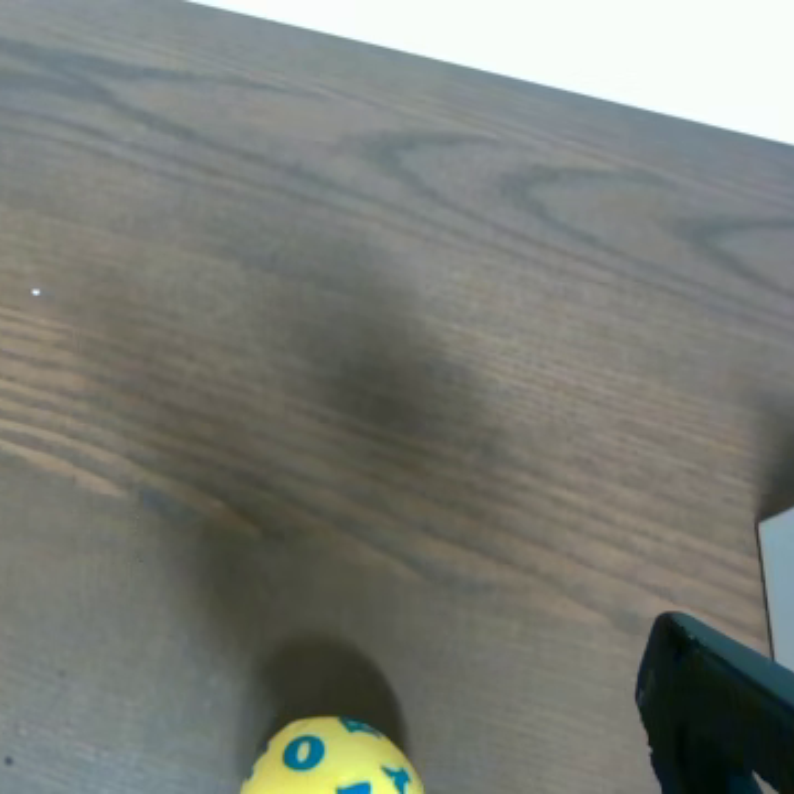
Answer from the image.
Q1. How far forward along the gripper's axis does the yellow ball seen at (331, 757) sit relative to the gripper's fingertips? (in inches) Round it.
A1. Around 3 inches forward.

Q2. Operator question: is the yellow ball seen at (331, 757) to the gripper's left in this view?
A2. no

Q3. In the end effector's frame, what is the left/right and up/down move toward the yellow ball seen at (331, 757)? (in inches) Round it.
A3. It's 1 inch right and 5 inches down in the gripper's frame.

